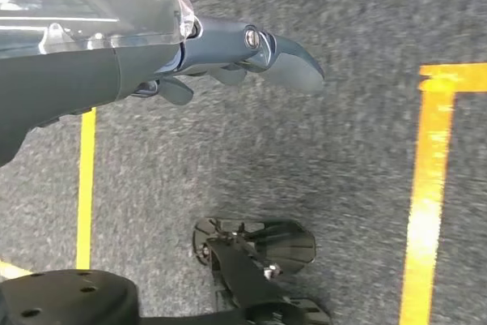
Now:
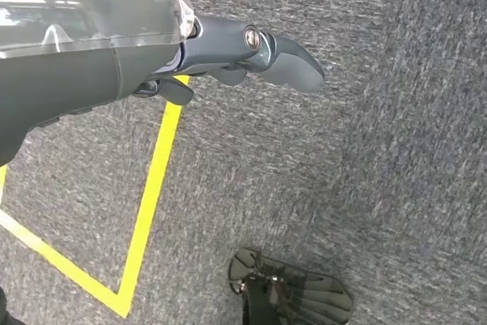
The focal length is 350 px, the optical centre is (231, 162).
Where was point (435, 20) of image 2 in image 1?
out of view
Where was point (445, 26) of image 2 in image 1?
out of view
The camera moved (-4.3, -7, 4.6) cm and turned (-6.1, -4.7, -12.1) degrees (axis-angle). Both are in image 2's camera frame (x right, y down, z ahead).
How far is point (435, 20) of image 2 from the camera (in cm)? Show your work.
In image 1: out of view, so can't triangulate
Depth ≈ 19.9 cm
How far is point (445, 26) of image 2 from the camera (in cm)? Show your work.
In image 1: out of view, so can't triangulate
Depth ≈ 19.6 cm
